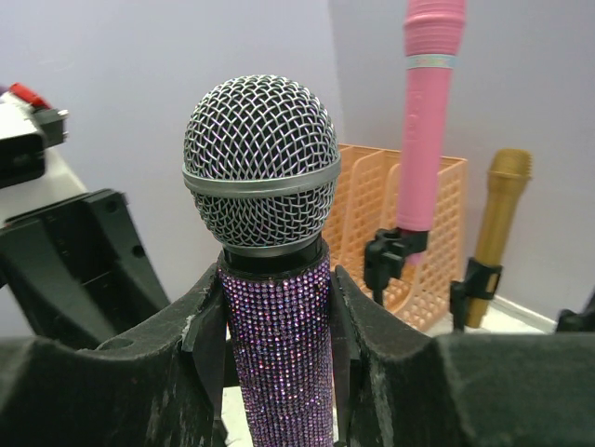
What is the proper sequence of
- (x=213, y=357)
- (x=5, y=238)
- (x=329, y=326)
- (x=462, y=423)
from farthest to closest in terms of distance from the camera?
(x=5, y=238) > (x=329, y=326) > (x=213, y=357) > (x=462, y=423)

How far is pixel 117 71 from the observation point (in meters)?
0.597

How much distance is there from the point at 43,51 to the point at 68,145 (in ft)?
0.456

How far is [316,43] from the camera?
30.96 inches

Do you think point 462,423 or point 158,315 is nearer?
point 462,423

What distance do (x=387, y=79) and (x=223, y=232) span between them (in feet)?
2.343

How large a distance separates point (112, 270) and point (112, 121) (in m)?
0.483

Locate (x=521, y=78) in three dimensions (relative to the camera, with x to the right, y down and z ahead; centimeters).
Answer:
(32.0, -21.3, 52.2)

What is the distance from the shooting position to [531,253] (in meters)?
0.602

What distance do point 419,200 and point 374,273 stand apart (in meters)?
0.074

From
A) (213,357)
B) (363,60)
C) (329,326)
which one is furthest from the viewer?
(363,60)

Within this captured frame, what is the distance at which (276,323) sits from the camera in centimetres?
11.7

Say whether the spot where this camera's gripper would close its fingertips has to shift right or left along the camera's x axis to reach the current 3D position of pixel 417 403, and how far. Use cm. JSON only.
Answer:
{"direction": "right", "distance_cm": 1.9}

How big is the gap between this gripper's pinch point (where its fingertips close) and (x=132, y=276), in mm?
116

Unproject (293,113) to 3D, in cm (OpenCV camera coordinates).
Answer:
(-0.2, -3.0, 9.8)

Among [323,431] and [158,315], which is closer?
[158,315]

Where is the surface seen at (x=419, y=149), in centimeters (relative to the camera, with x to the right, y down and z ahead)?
(9.7, -6.2, 29.6)

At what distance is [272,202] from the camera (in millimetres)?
100

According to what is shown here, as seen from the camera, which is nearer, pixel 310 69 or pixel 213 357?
pixel 213 357

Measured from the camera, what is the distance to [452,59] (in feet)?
0.915

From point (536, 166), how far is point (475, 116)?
125mm

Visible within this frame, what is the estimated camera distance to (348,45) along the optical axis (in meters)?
0.786

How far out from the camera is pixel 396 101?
729 mm

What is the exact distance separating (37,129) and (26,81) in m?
0.471

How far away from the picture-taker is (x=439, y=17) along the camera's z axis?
0.869ft

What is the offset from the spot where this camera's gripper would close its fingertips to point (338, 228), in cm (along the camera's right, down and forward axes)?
(8.7, -1.4, 62.6)

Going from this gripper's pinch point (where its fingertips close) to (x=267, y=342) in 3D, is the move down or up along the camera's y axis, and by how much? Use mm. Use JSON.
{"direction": "down", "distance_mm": 18}
